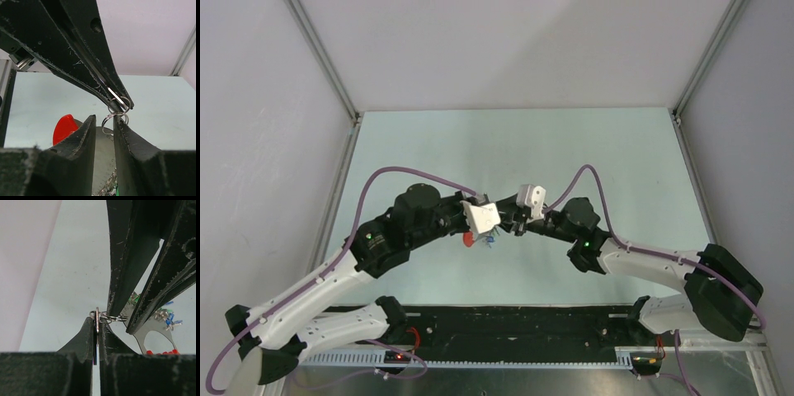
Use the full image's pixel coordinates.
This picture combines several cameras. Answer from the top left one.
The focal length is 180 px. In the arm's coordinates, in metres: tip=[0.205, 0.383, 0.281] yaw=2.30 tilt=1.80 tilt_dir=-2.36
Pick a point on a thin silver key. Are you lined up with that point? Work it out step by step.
Thin silver key: pixel (115, 94)
Spot straight below the gripper: (104, 118)
Error right in the picture ~ 0.003 m
Error up in the picture ~ 0.000 m
Picture right, in the arm's axes = (cos(yaw), sin(yaw)) = (cos(2.30), sin(2.30)) = (-0.666, 0.746)
Picture up, in the arm's axes = (-sin(yaw), cos(yaw)) = (-0.746, -0.666)
Move = error right * picture right + error up * picture up = 0.003 * (-0.666, 0.746) + 0.000 * (-0.746, -0.666) = (-0.002, 0.002) m
Goal = tip + move = (0.205, 0.383) + (-0.002, 0.002) = (0.203, 0.385) m
Distance to move = sqrt((-0.002)**2 + 0.002**2) = 0.003 m
Lined up (within 0.02 m)? 0.003 < 0.02, so yes
